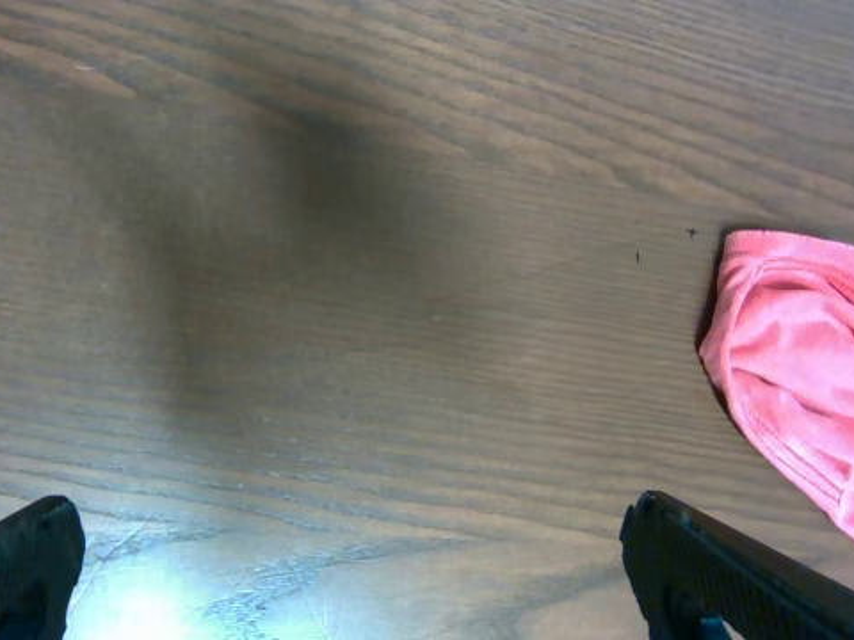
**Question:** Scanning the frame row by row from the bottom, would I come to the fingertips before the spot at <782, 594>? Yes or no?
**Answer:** No.

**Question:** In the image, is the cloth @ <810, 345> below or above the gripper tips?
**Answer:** Above.

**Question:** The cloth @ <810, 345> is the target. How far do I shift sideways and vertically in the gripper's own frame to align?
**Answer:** 240 millimeters to the right, 72 millimeters down.

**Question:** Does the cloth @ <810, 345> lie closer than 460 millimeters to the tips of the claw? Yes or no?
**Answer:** Yes.

